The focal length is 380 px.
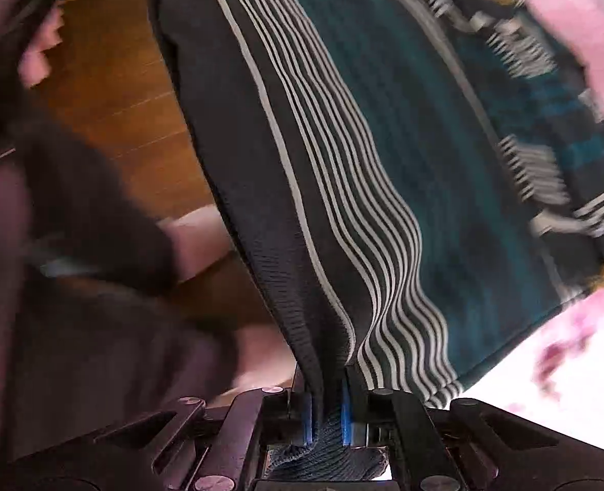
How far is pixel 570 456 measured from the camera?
50 millimetres

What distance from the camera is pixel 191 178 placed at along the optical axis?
834 millimetres

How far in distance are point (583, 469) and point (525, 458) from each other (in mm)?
13

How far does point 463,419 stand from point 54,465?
85mm

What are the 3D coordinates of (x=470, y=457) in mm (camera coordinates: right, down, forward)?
(33, 42, 61)

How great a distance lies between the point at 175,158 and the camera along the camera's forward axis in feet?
2.771

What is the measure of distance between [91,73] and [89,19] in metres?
0.287

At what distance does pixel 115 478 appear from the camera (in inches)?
2.01

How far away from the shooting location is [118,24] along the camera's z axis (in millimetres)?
953

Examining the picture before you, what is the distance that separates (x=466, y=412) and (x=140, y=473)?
0.070m

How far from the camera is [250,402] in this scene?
85mm

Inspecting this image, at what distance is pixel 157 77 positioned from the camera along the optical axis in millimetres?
903

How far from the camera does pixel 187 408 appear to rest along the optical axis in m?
0.080

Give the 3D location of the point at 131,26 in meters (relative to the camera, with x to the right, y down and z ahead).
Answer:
(-0.532, -0.690, 0.953)

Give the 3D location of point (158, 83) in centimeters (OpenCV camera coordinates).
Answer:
(-38.5, -43.9, 89.9)

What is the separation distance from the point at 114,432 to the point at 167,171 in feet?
2.762

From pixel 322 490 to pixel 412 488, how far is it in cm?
1.5

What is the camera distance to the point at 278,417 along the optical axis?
0.087m
